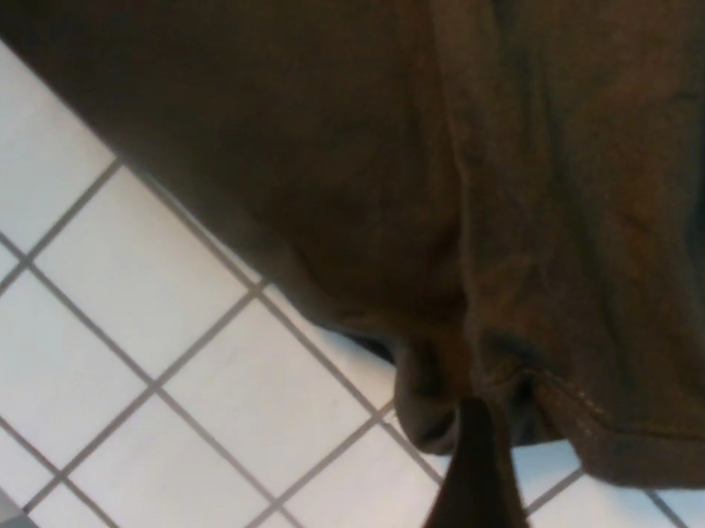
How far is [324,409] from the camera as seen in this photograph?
0.615ft

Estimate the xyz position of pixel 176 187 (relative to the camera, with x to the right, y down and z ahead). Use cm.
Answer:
(-4.5, -2.0, 17.7)

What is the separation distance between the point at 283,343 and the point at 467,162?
0.07 m

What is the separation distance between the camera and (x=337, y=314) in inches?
6.77

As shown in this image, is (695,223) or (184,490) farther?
(184,490)

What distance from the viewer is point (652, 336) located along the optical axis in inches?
6.26

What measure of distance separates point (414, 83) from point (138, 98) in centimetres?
7.0

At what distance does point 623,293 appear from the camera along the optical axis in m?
0.16

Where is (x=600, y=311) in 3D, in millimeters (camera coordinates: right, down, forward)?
(61, 12, 161)

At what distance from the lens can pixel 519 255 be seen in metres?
0.16

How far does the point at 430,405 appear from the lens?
0.17 meters

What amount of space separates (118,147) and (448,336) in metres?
0.10

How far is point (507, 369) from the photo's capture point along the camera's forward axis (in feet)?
0.54

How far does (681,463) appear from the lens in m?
0.16

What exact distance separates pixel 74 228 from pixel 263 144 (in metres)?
0.06

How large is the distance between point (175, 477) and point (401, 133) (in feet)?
0.39

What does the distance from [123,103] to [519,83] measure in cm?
9.9

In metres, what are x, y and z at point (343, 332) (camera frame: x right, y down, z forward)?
(-0.002, 0.018, 0.173)

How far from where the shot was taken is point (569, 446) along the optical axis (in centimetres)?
17.7
